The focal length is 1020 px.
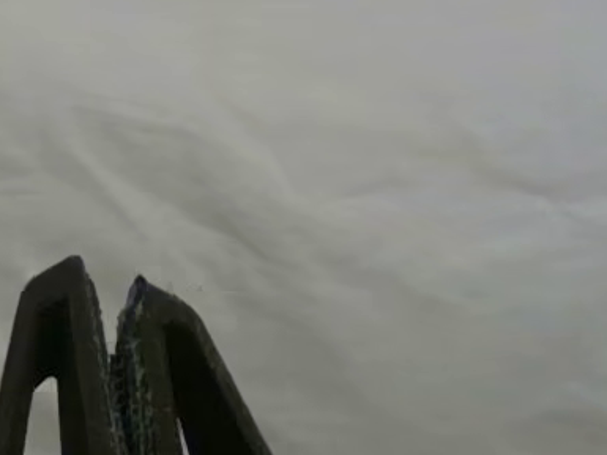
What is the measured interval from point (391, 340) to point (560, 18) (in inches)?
7.78

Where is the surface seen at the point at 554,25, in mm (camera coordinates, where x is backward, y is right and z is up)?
(-607, 125, 103)

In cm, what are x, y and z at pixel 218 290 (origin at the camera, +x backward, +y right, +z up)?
(-52.5, -4.3, -3.1)

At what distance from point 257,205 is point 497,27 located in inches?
6.55

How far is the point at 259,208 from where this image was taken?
0.53 meters

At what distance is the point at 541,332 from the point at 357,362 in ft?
0.31

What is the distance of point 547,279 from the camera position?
56.9 centimetres

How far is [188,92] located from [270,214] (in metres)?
0.07

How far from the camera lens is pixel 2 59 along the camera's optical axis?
0.50 metres

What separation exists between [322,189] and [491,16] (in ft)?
0.46

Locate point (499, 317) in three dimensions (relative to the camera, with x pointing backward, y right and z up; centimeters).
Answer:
(-56.2, 9.5, -4.7)

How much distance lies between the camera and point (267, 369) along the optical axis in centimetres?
53.7

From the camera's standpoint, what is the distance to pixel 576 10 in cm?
62.0

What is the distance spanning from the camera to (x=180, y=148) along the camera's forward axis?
0.52 metres

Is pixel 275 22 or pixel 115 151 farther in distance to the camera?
pixel 275 22

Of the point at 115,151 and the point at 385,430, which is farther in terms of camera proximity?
the point at 385,430

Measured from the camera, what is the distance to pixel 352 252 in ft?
1.77

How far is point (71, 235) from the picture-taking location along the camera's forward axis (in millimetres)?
503

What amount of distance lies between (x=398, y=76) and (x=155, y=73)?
126 millimetres

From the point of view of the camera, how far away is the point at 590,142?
583 mm
